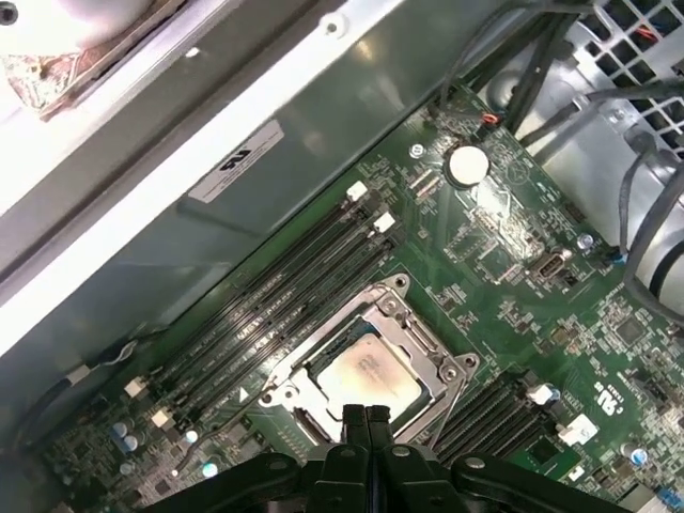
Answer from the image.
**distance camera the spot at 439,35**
Depth: 0.154 meters.

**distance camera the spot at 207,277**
Depth: 0.209 meters.

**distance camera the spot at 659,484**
Depth: 0.222 meters.

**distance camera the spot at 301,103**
Depth: 0.112 meters.

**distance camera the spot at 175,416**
Depth: 0.214 meters.

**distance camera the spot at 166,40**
Depth: 0.252 meters.

